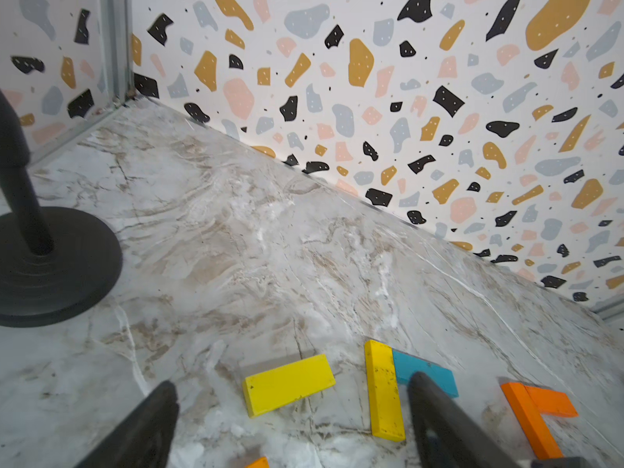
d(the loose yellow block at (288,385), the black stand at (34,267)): 0.24 m
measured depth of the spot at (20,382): 0.16 m
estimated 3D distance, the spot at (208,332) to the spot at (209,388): 0.05 m
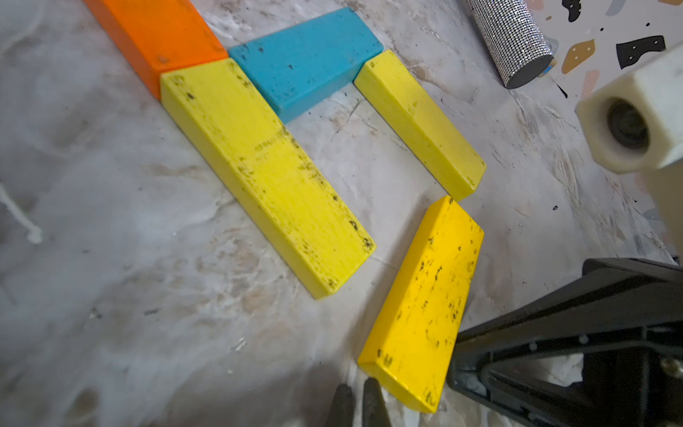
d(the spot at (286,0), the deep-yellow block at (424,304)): 0.17 m
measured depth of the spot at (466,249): 0.14 m
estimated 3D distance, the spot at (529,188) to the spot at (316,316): 0.21 m
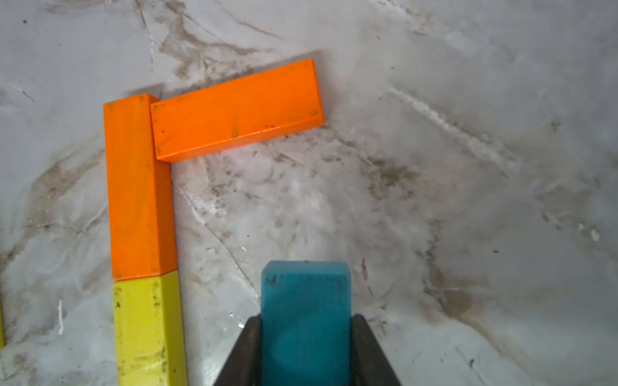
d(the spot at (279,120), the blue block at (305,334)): 0.09 m
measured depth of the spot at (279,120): 0.13 m
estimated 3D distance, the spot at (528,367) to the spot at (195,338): 0.16 m
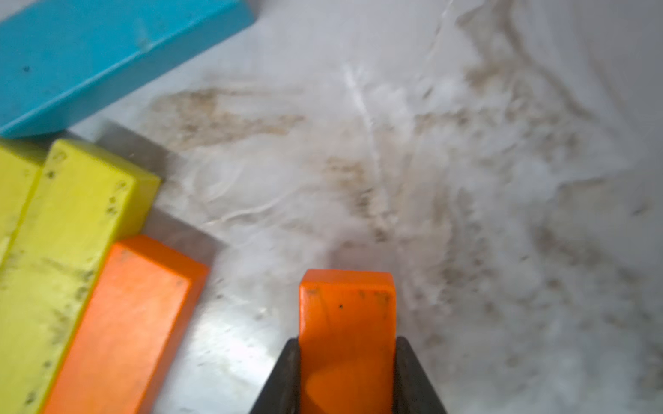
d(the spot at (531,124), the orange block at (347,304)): 0.09 m
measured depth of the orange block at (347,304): 0.09 m
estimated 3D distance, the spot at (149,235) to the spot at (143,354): 0.04 m
